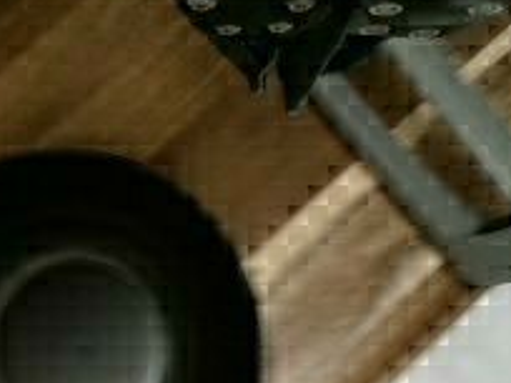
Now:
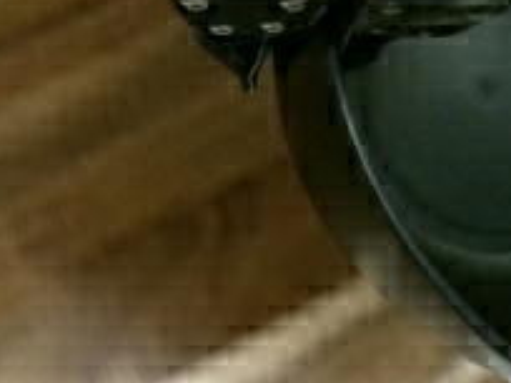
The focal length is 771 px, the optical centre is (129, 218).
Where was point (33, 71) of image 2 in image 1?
out of view
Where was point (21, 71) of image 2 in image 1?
out of view
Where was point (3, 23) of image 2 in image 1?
out of view
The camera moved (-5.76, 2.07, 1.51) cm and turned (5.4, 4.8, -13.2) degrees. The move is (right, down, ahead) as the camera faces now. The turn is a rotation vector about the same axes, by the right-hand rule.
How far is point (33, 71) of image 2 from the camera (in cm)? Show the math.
Match in image 1: out of view, so can't triangulate
Depth by eye ~ 37.2 cm
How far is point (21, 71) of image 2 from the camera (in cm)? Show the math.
Match in image 1: out of view, so can't triangulate
Depth by eye ~ 37.2 cm
